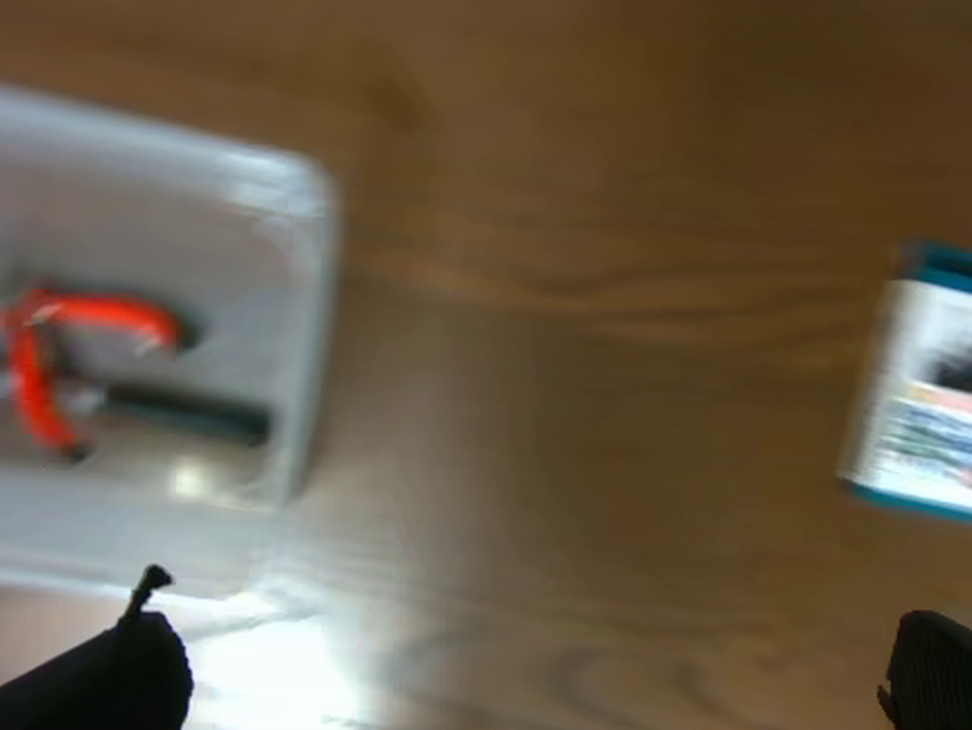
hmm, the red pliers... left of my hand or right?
left
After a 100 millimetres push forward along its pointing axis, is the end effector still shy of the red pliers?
yes
